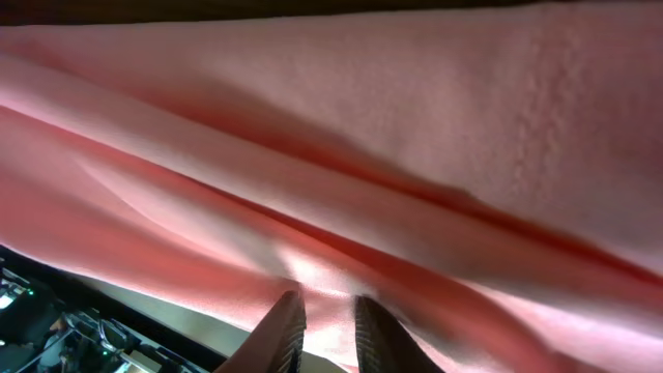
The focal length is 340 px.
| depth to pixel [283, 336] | 6.7 centimeters |
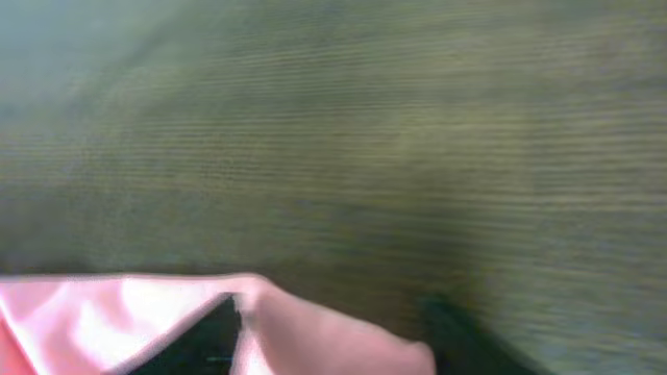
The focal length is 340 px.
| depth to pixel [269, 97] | 14.0 centimeters |
